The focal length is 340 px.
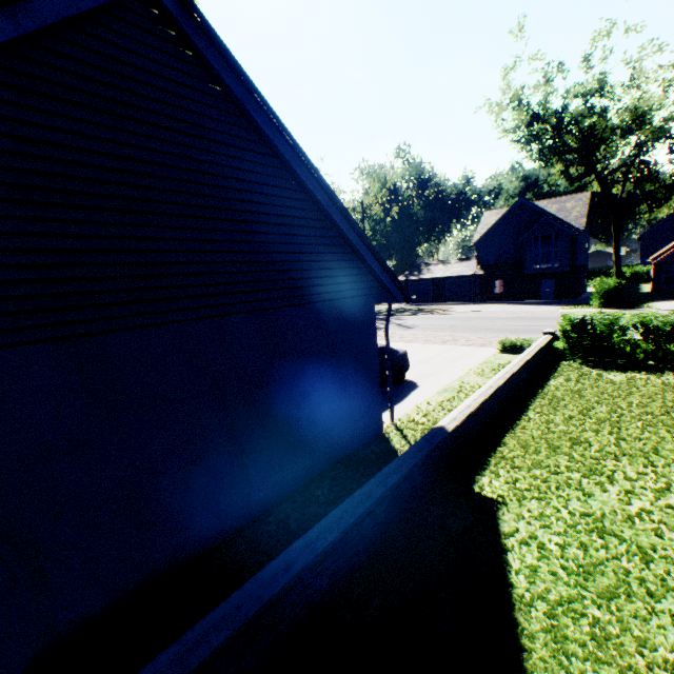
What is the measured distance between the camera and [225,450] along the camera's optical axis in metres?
5.32

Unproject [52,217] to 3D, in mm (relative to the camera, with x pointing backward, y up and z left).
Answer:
(-3637, 1290, 3074)

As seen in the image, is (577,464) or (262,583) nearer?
(262,583)

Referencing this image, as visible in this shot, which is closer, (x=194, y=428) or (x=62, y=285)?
(x=62, y=285)

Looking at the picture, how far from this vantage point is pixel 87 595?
402cm

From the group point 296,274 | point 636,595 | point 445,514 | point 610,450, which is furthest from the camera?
point 610,450

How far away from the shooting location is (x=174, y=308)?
4637 mm

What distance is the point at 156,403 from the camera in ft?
14.8

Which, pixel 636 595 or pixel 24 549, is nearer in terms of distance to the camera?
pixel 24 549

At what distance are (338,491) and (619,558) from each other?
4.12m

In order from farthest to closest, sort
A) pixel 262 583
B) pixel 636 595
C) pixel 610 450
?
pixel 610 450
pixel 636 595
pixel 262 583

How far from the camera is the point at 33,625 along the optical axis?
12.0 feet

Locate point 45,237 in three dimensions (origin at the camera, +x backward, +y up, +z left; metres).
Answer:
(-3.60, 1.06, 3.11)

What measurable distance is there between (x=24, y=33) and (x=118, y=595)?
20.3ft

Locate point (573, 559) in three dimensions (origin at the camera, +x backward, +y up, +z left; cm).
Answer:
(-444, -294, -312)

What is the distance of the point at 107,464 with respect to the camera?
13.5ft

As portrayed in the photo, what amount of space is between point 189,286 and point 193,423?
6.49ft

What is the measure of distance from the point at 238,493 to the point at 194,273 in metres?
3.57

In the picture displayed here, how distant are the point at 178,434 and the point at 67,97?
13.8 feet

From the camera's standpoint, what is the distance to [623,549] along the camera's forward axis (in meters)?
4.46

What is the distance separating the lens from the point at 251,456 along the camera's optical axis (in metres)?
5.68

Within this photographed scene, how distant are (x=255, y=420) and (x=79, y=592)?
2.88m

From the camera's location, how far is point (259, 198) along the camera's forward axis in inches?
220
